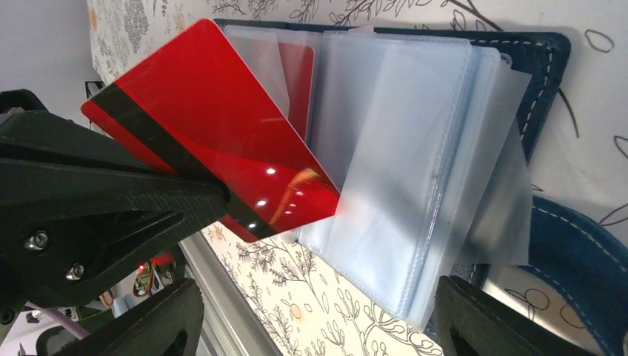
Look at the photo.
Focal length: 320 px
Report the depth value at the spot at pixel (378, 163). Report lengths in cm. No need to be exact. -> 11cm.
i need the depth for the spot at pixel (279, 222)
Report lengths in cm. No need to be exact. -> 13cm.
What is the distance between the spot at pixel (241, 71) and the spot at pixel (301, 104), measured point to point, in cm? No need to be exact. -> 5cm.
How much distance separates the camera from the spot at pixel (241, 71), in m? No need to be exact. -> 0.09m.
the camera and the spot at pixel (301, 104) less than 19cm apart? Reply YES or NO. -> YES.
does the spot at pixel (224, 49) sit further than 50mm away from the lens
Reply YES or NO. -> YES.
